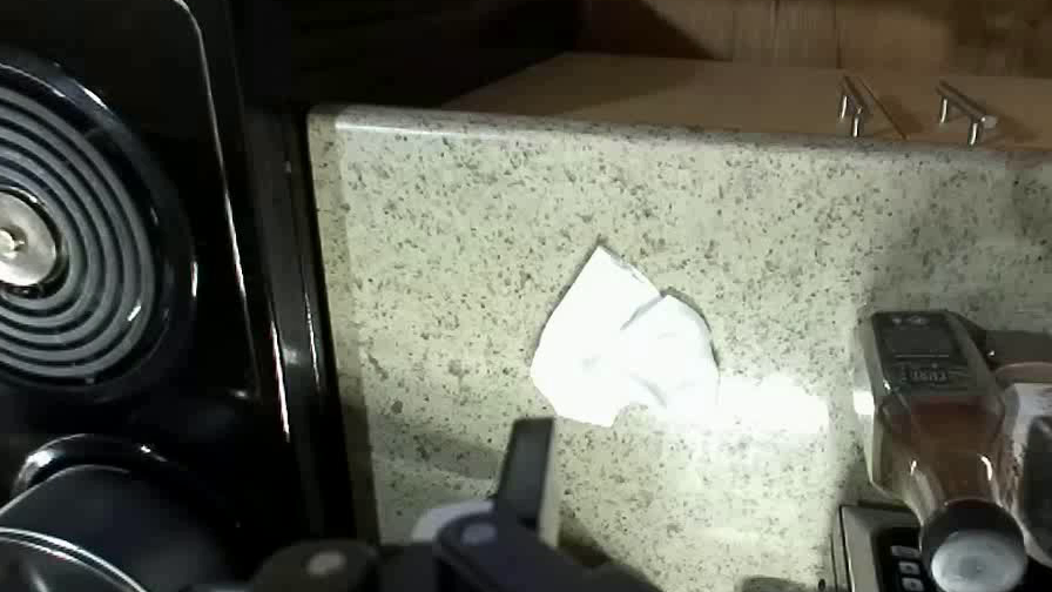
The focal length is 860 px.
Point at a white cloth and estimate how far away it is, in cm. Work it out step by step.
Position in the image: (626, 342)
Opposite edges: (552, 312), (706, 414)
Size in pixels = √((706 − 552)² + (414 − 312)²) = 185 px
Actual size ≈ 12.3 cm
Distance = focal length × actual size / size in pixels = 860 × 12.3 / 185 = 57.2 cm
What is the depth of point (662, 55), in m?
1.26
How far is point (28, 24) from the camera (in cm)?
47.5
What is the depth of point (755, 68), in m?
1.18
